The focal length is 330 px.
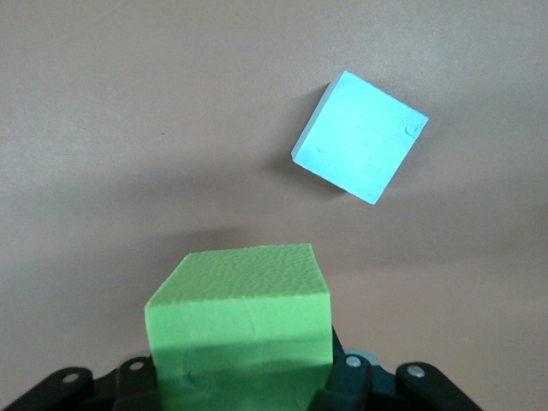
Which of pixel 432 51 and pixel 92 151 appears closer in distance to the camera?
pixel 432 51

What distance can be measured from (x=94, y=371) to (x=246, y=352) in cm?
28.2

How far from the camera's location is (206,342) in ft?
0.354

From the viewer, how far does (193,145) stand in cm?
25.9

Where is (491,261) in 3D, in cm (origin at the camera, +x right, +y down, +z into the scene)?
(18.2, 4.6, 27.8)

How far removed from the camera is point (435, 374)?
4.07 inches

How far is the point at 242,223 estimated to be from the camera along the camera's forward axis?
274 millimetres

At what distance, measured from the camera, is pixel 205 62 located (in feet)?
0.803

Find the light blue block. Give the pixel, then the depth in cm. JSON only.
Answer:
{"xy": [360, 134], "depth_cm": 19.8}

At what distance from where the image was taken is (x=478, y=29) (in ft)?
0.775

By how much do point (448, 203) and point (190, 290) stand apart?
23.0 centimetres

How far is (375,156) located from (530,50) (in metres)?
0.155

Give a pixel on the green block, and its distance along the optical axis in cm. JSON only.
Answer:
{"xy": [239, 321], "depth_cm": 10.7}

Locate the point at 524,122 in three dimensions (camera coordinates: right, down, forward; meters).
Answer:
(0.190, -0.065, 0.251)

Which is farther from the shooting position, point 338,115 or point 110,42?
point 110,42

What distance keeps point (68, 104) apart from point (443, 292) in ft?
1.127

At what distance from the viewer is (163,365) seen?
0.109 metres

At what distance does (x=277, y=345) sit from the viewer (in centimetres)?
10.8

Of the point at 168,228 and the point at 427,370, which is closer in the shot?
the point at 427,370
